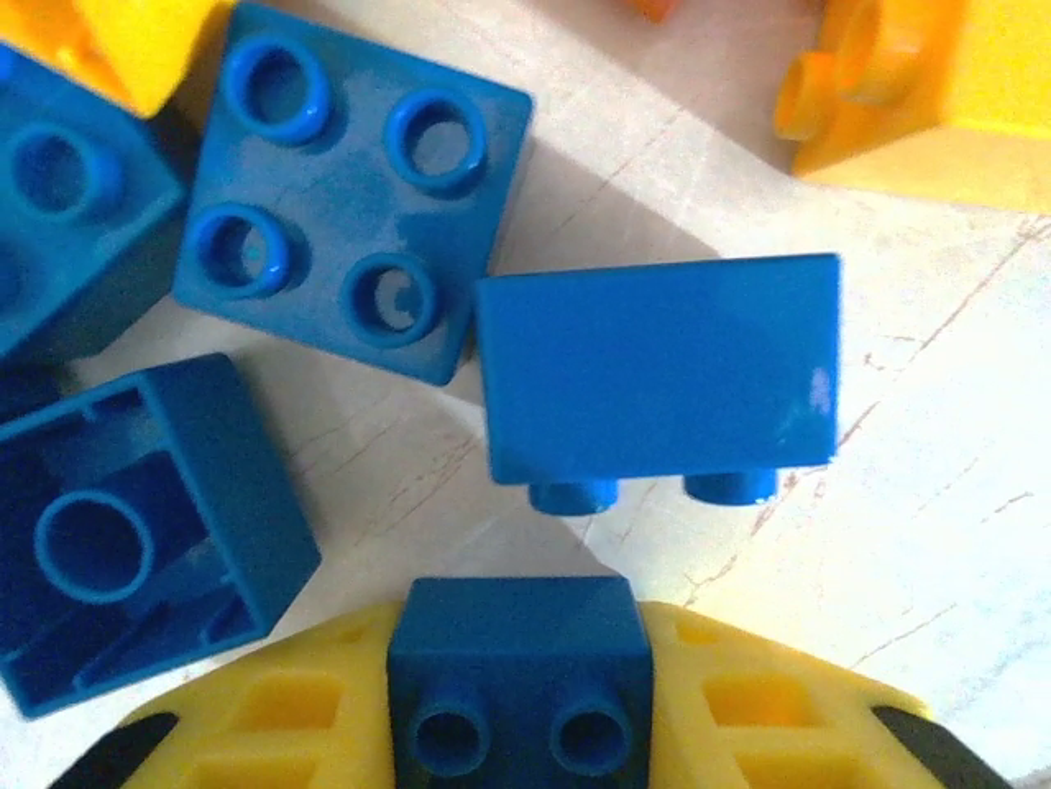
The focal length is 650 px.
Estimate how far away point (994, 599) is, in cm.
9.2
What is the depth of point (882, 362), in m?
0.086
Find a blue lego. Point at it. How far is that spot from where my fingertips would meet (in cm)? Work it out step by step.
Where the fingertips would meet: at (521, 640), depth ≈ 9.3 cm
Blue lego: at (513, 641), depth ≈ 7.4 cm
Ahead = object depth - fingertip depth = 7.4 - 9.3 = -1.9 cm
Right of the fingertips ≈ -0.1 cm
Down from the fingertips ≈ -0.7 cm
Total distance = sqrt(ahead^2 + right^2 + down^2) = sqrt((-1.9)^2 + (-0.1)^2 + (-0.7)^2) = 2.0 cm
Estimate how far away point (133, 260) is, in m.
0.070
